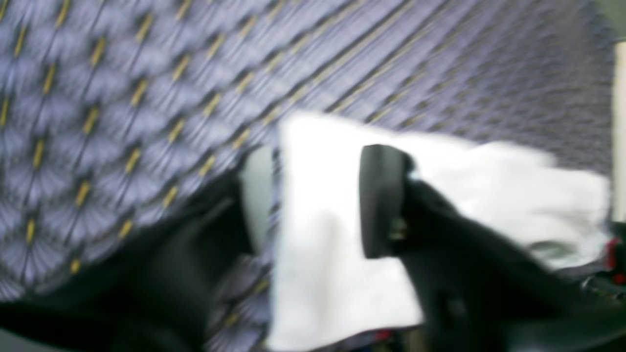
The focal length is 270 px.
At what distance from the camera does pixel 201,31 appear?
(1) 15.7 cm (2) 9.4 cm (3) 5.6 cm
(1) 15.7 cm
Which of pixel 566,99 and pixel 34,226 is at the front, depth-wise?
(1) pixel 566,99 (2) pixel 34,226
(2) pixel 34,226
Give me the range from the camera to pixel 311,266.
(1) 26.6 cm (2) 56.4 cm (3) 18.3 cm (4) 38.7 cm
(3) 18.3 cm
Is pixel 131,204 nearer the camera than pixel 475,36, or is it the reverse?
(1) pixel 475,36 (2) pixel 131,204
(2) pixel 131,204
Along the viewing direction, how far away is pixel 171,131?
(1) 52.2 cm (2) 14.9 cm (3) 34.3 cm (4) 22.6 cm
(2) 14.9 cm
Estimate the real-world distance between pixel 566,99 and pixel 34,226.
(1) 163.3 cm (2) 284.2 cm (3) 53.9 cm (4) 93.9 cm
(3) 53.9 cm
